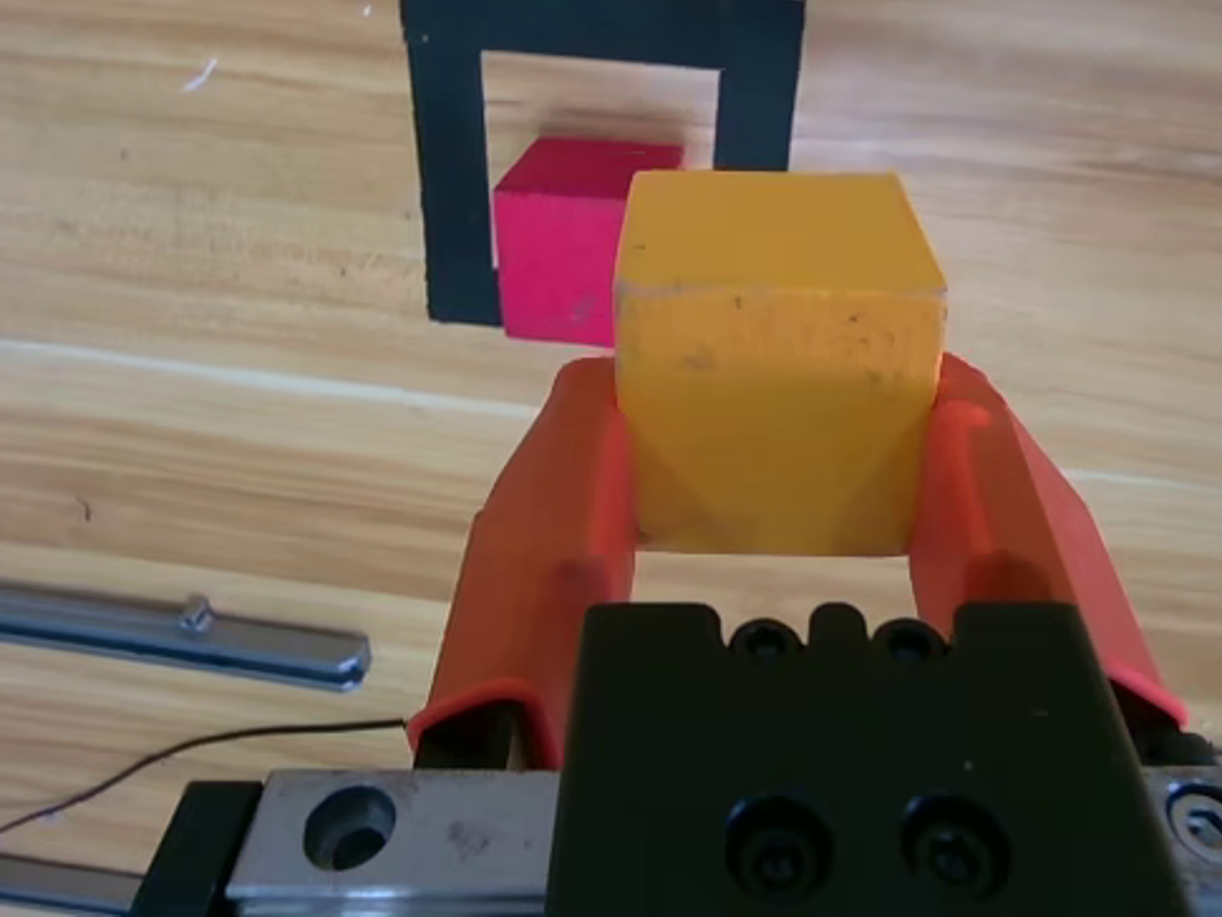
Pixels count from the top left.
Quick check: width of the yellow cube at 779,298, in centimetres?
about 4.1 centimetres
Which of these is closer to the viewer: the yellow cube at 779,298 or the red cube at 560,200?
the yellow cube
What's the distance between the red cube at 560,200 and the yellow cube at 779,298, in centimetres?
about 11.7 centimetres
